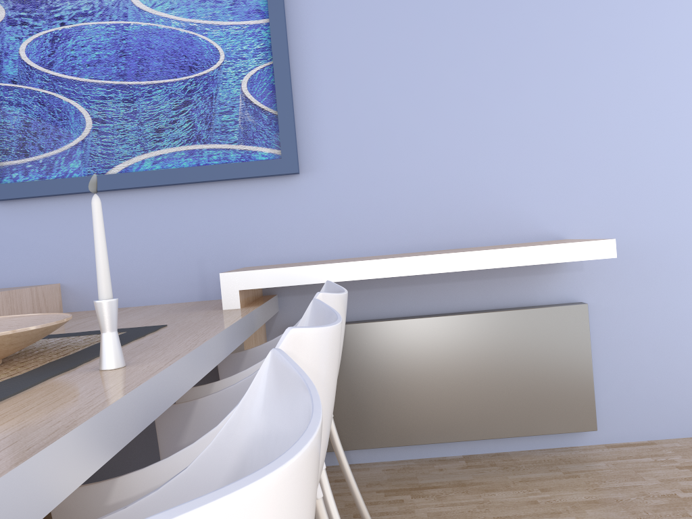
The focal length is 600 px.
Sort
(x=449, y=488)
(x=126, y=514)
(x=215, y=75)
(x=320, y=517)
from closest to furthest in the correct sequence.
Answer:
(x=126, y=514) → (x=320, y=517) → (x=449, y=488) → (x=215, y=75)

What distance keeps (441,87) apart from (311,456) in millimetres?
2180

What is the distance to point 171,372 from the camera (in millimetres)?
1048

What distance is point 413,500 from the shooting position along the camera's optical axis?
2063 millimetres

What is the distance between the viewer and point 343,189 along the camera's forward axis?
2.42 metres

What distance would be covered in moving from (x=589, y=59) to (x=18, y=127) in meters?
2.28

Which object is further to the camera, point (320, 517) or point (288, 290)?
point (288, 290)

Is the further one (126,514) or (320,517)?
(320,517)

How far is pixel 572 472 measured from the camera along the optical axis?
2178 millimetres

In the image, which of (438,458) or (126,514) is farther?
(438,458)

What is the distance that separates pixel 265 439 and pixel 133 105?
6.60 feet

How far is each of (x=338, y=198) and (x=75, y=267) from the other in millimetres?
1112

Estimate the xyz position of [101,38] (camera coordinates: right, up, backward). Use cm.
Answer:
(-96, 86, -235)

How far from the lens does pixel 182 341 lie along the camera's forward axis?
4.35ft

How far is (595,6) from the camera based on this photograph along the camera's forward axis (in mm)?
2374

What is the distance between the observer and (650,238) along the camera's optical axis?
7.86ft

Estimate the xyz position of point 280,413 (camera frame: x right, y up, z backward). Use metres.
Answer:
(-0.07, -0.16, -0.64)

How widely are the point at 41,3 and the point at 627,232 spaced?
2488 millimetres

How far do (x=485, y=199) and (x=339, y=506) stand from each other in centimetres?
129

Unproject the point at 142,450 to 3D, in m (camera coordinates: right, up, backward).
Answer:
(-0.84, -0.79, -2.47)

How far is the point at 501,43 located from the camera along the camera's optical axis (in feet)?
7.82

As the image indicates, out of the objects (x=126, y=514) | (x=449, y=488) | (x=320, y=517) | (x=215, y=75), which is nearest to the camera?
(x=126, y=514)

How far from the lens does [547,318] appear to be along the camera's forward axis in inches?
91.9
